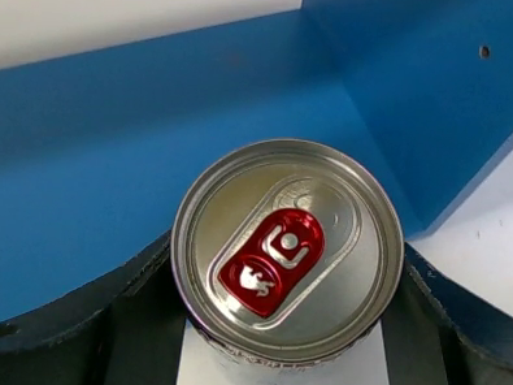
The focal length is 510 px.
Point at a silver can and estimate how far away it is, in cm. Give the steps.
Pixel: (287, 242)
Edge pixels: (193, 319), (380, 185)
Size in pixels = sqrt((380 - 193)^2 + (319 - 185)^2) = 230 px
True size: about 5.1 cm
Depth = focal length * true size / size in pixels = 510 * 5.1 / 230 = 11.3 cm
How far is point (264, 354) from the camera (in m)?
0.10
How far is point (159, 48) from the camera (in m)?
0.35
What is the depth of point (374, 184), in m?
0.12
